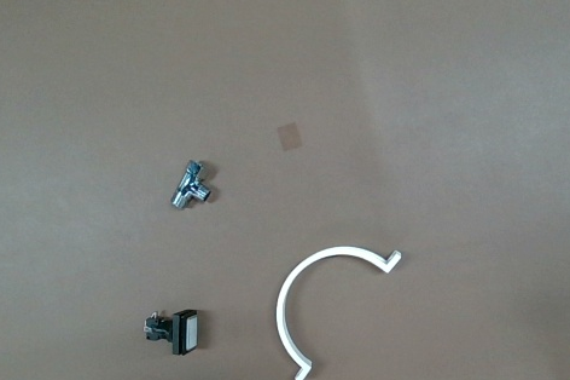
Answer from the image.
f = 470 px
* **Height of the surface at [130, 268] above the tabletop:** 0.0 inches.
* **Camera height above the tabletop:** 22.5 inches.
